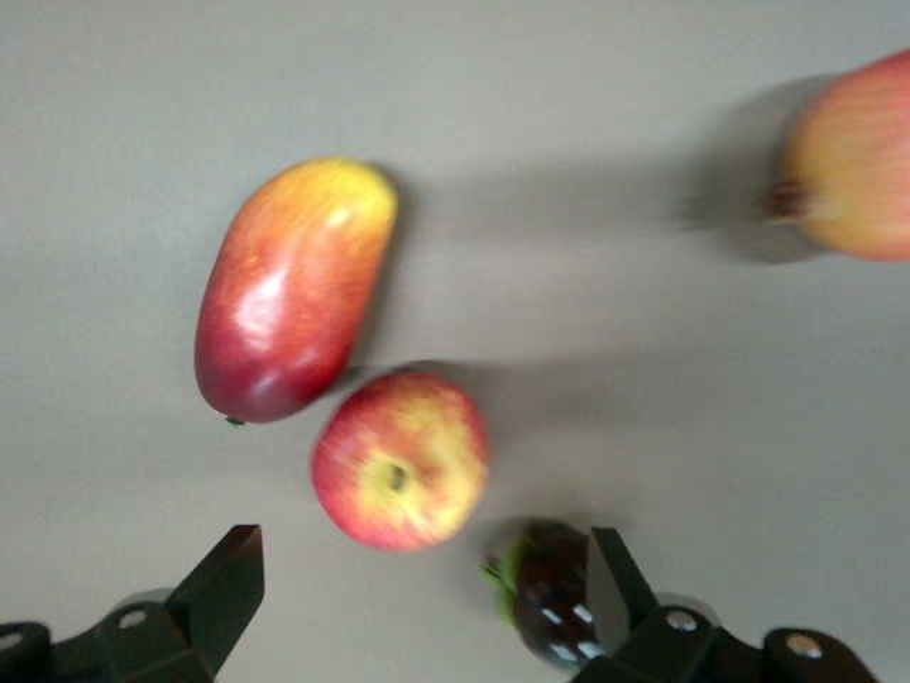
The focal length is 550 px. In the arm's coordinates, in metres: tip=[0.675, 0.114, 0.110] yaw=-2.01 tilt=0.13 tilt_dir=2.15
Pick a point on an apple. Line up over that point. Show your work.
Apple: at (400, 466)
Going straight down, the gripper lands at: (442, 481)
Offset right in the picture ≈ -0.016 m
Offset up in the picture ≈ 0.006 m
Picture right, in the arm's axes = (cos(yaw), sin(yaw)) = (cos(-2.01), sin(-2.01)) = (-0.425, -0.905)
Picture up, in the arm's axes = (-sin(yaw), cos(yaw)) = (0.905, -0.425)
Move = offset right × picture right + offset up × picture up = -0.016 × (-0.425, -0.905) + 0.006 × (0.905, -0.425) = (0.012, 0.012) m
New position = tip + move = (0.675, 0.114) + (0.012, 0.012) = (0.687, 0.126) m
Length of the move = √(0.012² + 0.012²) = 0.017 m
Already lined up (within 0.02 m)? 0.017 < 0.02, so yes
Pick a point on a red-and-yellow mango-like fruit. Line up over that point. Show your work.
Red-and-yellow mango-like fruit: at (299, 262)
Going straight down, the gripper lands at: (442, 481)
Offset right in the picture ≈ -0.053 m
Offset up in the picture ≈ 0.085 m
Picture right, in the arm's axes = (cos(yaw), sin(yaw)) = (cos(-2.01), sin(-2.01)) = (-0.425, -0.905)
Picture up, in the arm's axes = (-sin(yaw), cos(yaw)) = (0.905, -0.425)
Move = offset right × picture right + offset up × picture up = -0.053 × (-0.425, -0.905) + 0.085 × (0.905, -0.425) = (0.099, 0.012) m
New position = tip + move = (0.675, 0.114) + (0.099, 0.012) = (0.774, 0.126) m
Length of the move = √(0.099² + 0.012²) = 0.100 m
Already lined up (within 0.02 m)? 0.100 ≥ 0.02, so no
